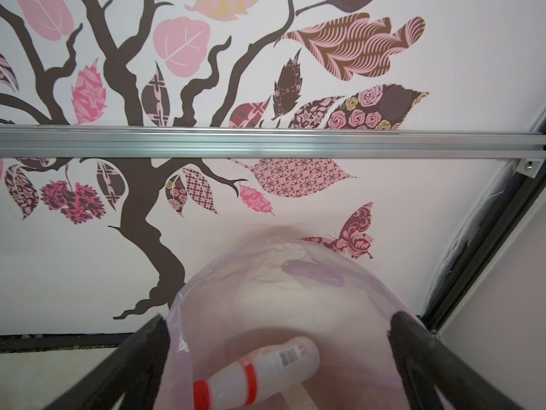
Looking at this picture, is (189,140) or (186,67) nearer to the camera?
(186,67)

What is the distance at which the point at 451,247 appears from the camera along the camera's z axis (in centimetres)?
48.2

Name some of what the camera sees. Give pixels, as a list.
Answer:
- bin (279, 290)

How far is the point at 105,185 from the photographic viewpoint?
1.182 ft

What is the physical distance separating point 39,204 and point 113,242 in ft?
0.375

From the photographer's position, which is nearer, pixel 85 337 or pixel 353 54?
pixel 353 54

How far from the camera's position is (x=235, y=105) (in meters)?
0.299

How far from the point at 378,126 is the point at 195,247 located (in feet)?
1.216

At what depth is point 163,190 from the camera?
373mm

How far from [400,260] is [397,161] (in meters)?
0.237

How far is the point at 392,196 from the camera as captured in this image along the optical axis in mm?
408

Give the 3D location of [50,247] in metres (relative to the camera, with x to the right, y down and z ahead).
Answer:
(-0.390, 0.069, 0.415)

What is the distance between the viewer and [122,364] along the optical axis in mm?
73

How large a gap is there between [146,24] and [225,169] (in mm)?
185

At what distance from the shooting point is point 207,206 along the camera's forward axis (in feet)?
1.301

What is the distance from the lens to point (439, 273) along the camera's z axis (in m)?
0.522

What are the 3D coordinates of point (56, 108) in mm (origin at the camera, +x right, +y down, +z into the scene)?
(-271, -113, 290)

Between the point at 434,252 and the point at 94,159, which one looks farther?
the point at 434,252
